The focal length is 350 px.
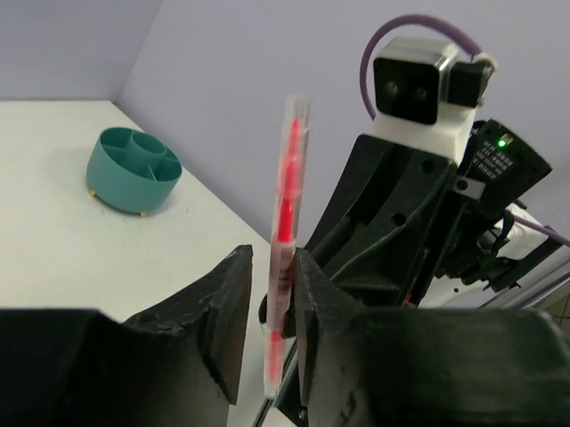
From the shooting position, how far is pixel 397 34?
64.3cm

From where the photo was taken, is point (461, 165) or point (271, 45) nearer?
point (461, 165)

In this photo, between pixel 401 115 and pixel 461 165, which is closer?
pixel 401 115

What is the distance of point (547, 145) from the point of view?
0.622 m

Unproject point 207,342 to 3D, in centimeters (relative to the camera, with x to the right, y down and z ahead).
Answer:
(-1.6, 2.6, 7.1)

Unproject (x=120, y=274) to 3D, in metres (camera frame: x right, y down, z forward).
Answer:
(-0.247, 0.087, 0.522)

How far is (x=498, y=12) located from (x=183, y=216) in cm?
68.0

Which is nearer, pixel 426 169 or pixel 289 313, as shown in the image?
pixel 289 313

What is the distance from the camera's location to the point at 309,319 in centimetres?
7.4

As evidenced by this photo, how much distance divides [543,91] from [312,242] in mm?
648

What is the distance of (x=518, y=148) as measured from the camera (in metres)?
0.235

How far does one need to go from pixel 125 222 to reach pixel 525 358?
64.4cm

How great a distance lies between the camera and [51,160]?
0.599 meters

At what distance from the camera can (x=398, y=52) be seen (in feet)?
0.638

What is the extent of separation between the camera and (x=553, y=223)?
0.652m

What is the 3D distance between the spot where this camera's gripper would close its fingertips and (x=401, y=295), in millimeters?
89

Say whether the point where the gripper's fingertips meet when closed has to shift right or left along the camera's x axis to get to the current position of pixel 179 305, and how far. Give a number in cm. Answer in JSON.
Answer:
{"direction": "left", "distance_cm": 1.9}

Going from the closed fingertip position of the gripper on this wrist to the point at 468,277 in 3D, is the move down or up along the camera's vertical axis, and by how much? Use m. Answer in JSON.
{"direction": "down", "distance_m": 0.038}

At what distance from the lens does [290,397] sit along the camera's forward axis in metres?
0.531

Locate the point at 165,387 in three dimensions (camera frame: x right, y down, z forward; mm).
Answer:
(-19, 28, 56)

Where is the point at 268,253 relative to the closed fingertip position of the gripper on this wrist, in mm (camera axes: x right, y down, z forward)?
(-32, 69, 654)

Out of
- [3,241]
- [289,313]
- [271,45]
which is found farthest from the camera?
[271,45]

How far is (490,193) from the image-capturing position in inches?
9.62

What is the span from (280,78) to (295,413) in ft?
2.075

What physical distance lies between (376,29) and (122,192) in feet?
1.803

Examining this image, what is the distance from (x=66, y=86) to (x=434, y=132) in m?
0.790

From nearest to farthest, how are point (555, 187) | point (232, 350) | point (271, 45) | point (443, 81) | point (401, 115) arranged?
point (232, 350) < point (443, 81) < point (401, 115) < point (555, 187) < point (271, 45)
